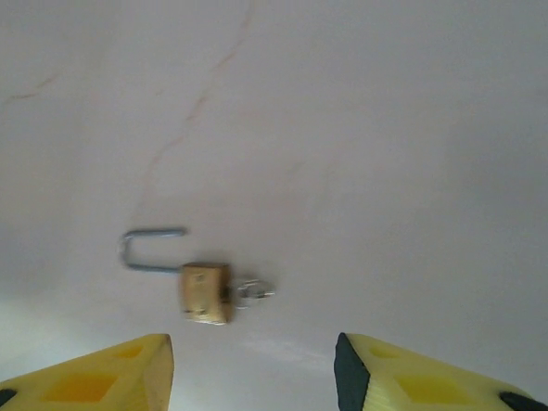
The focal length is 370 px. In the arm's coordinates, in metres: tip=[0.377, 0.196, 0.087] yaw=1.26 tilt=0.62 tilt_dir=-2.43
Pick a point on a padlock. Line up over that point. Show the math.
Padlock: at (206, 292)
Where the gripper would land: (343, 279)
Offset right in the picture ≈ -0.064 m
Offset up in the picture ≈ -0.015 m
Picture right, in the arm's axes = (cos(yaw), sin(yaw)) = (cos(1.26), sin(1.26)) = (0.306, 0.952)
Picture up, in the arm's axes = (-sin(yaw), cos(yaw)) = (-0.952, 0.306)
Move = offset right × picture right + offset up × picture up = -0.064 × (0.306, 0.952) + (-0.015) × (-0.952, 0.306) = (-0.005, -0.066) m
New position = tip + move = (0.377, 0.196) + (-0.005, -0.066) = (0.372, 0.130) m
Distance to move = √((-0.005)² + (-0.066)²) = 0.066 m
Already lined up (within 0.02 m)? 0.066 ≥ 0.02, so no
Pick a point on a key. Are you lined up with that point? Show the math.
Key: at (255, 290)
Where the gripper would land: (343, 279)
Offset right in the picture ≈ -0.041 m
Offset up in the picture ≈ -0.012 m
Picture right, in the arm's axes = (cos(yaw), sin(yaw)) = (cos(1.26), sin(1.26)) = (0.306, 0.952)
Picture up, in the arm's axes = (-sin(yaw), cos(yaw)) = (-0.952, 0.306)
Move = offset right × picture right + offset up × picture up = -0.041 × (0.306, 0.952) + (-0.012) × (-0.952, 0.306) = (-0.001, -0.043) m
New position = tip + move = (0.377, 0.196) + (-0.001, -0.043) = (0.376, 0.153) m
Distance to move = √((-0.001)² + (-0.043)²) = 0.043 m
Lined up (within 0.02 m)? 0.043 ≥ 0.02, so no
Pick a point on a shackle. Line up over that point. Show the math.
Shackle: at (152, 249)
Where the gripper would land: (343, 279)
Offset right in the picture ≈ -0.114 m
Offset up in the picture ≈ -0.002 m
Picture right, in the arm's axes = (cos(yaw), sin(yaw)) = (cos(1.26), sin(1.26)) = (0.306, 0.952)
Picture up, in the arm's axes = (-sin(yaw), cos(yaw)) = (-0.952, 0.306)
Move = offset right × picture right + offset up × picture up = -0.114 × (0.306, 0.952) + (-0.002) × (-0.952, 0.306) = (-0.033, -0.109) m
New position = tip + move = (0.377, 0.196) + (-0.033, -0.109) = (0.344, 0.087) m
Distance to move = √((-0.033)² + (-0.109)²) = 0.114 m
Already lined up (within 0.02 m)? 0.114 ≥ 0.02, so no
